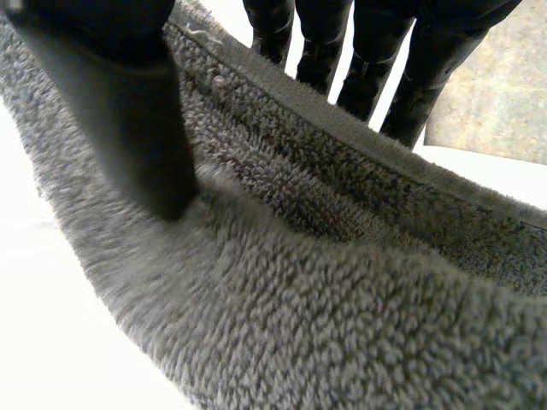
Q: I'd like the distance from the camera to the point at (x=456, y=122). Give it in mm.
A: 686 mm.
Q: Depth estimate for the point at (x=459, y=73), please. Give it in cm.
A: 66.6 cm.
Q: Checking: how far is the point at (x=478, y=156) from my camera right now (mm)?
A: 623 mm.
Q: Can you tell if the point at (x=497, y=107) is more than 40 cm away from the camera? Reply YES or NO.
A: YES.
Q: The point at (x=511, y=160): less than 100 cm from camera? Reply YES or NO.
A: YES.
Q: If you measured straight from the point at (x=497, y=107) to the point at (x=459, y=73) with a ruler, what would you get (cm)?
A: 10.8 cm.
